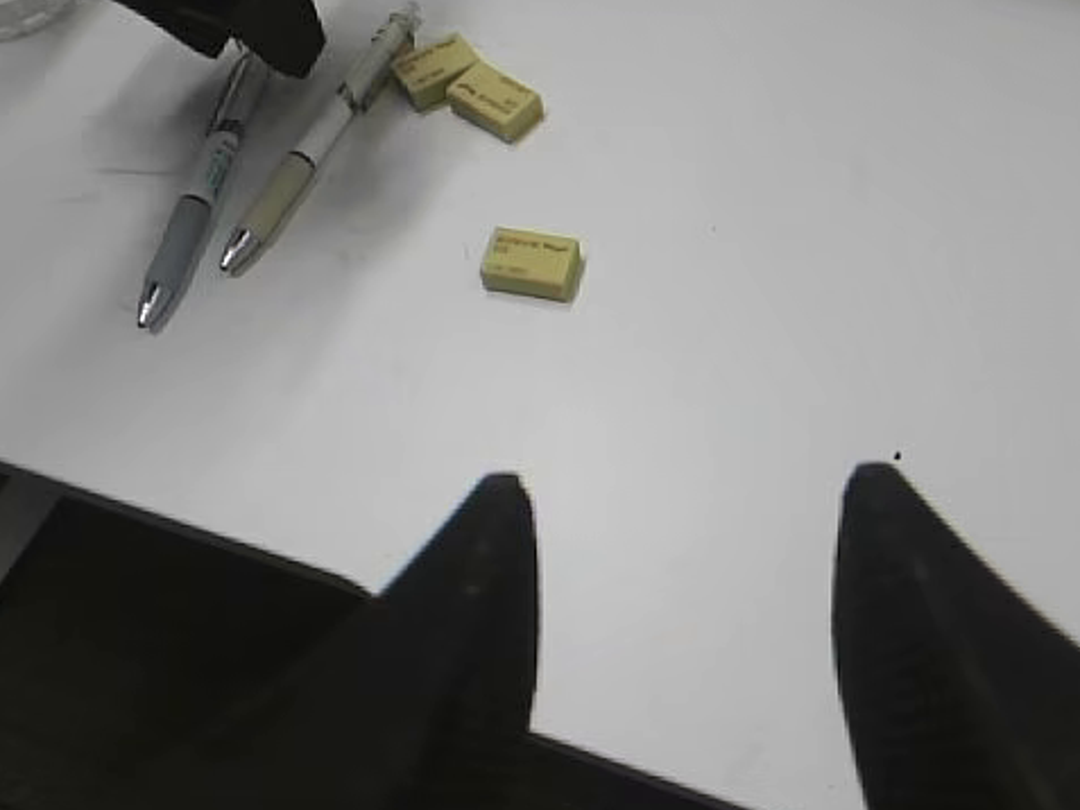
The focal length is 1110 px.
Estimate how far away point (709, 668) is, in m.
0.313
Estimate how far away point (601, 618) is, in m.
0.321
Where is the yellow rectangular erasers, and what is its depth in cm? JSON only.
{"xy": [533, 261], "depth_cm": 37.6}
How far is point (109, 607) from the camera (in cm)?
101.6
